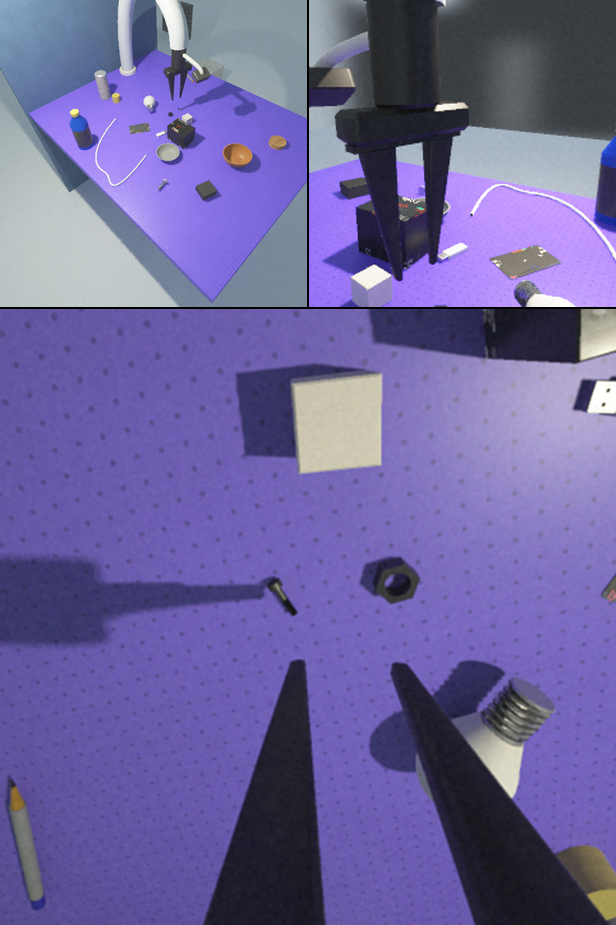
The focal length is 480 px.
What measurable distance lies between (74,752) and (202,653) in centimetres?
11.7

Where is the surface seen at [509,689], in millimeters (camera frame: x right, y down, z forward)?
(104, 38, 258)

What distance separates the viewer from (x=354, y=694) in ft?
0.937

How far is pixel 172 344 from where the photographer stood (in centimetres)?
19.3

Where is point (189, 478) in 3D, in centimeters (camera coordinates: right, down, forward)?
(-5.5, -6.4, 21.9)

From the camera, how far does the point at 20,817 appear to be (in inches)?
12.30

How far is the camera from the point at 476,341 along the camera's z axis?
0.200 meters

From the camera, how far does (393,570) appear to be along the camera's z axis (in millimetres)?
237

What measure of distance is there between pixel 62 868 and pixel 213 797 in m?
0.148

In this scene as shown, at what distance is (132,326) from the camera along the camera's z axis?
0.619ft

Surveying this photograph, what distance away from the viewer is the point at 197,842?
34.6 centimetres

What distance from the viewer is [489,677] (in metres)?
0.284

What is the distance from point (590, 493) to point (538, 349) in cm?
9.6

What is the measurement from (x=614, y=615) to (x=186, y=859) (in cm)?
32.4

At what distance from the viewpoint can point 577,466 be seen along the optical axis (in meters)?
0.227

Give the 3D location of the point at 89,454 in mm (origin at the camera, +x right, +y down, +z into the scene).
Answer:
(-100, -74, 211)

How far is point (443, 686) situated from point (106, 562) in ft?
0.653
